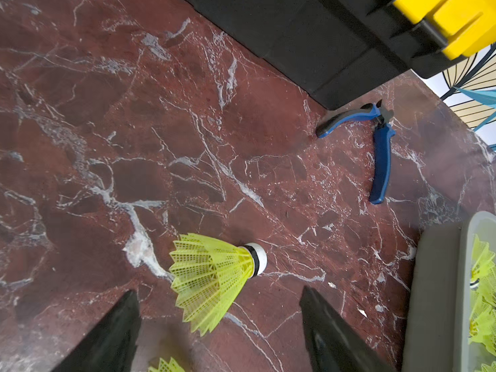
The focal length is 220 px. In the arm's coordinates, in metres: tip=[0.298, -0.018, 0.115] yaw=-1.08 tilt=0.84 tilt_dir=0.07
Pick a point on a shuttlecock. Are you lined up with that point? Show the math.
Shuttlecock: at (213, 275)
Where the gripper would land, going straight down: (168, 269)
Gap right in the picture ≈ 0.031 m
Gap up in the picture ≈ -0.004 m
Picture right, in the arm's axes = (cos(yaw), sin(yaw)) = (cos(-1.08), sin(-1.08)) = (0.471, -0.882)
Picture up, in the arm's axes = (-sin(yaw), cos(yaw)) = (0.882, 0.471)
Move = gap right * picture right + gap up * picture up = 0.031 * (0.471, -0.882) + (-0.004) * (0.882, 0.471) = (0.011, -0.029) m
Goal = tip + move = (0.298, -0.018) + (0.011, -0.029) = (0.309, -0.047) m
Distance to move = sqrt(0.011^2 + (-0.029)^2) = 0.031 m
Lined up (within 0.02 m)? 0.031 >= 0.02, so no
